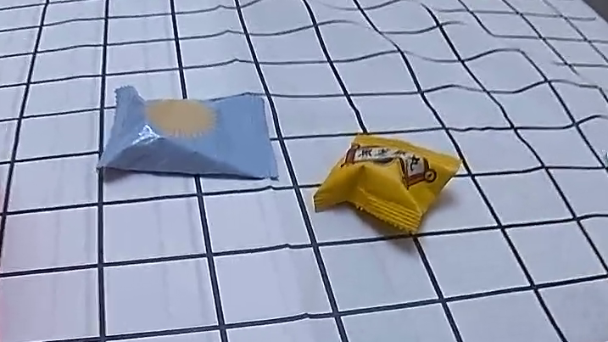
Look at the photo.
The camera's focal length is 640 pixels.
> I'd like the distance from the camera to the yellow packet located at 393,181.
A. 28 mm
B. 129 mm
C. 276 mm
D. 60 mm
C
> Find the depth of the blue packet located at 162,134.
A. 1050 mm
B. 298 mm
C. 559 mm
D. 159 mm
B
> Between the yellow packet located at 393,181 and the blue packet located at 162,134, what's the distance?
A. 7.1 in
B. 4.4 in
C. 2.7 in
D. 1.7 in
B
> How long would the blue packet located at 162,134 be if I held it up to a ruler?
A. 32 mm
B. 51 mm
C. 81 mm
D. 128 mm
C
